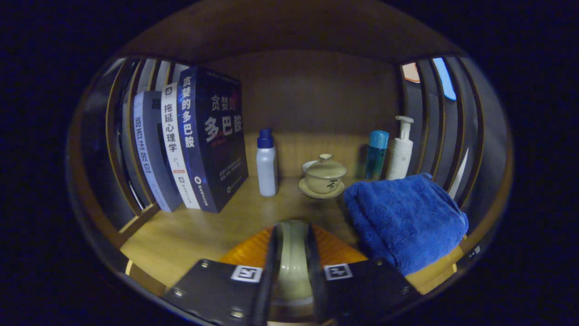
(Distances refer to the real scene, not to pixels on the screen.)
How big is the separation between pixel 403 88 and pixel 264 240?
1.372ft

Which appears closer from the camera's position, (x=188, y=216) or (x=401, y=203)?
(x=401, y=203)

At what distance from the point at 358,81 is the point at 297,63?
5.59 inches

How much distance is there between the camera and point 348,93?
0.937ft

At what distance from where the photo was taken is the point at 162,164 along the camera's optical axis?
0.20 m

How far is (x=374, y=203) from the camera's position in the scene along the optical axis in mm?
157

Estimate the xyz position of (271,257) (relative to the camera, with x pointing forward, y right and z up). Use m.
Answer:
(0.082, -0.012, -0.071)

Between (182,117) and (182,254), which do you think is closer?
(182,254)

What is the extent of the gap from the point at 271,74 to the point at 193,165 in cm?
26.3

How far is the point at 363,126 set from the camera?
0.31 m

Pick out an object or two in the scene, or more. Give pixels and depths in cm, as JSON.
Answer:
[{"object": "folded blue towel", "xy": [404, 219], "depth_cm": 12.2}, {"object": "white pump bottle", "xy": [401, 152], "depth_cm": 24.3}, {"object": "wooden back panel", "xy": [313, 93], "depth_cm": 29.3}, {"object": "teal bottle", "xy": [377, 156], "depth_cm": 25.0}, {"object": "wooden countertop", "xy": [187, 238], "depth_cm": 15.8}, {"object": "blue cap", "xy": [265, 143], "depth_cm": 24.7}]

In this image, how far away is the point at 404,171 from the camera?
25.2 cm

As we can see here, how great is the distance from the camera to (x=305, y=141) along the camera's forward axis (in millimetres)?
332

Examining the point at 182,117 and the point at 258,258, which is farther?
the point at 182,117

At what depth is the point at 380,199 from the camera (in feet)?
0.53

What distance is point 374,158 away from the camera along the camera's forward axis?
254mm

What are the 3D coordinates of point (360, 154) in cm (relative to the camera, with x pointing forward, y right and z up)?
(33.3, 16.6, 2.4)

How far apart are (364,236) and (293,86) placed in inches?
13.02
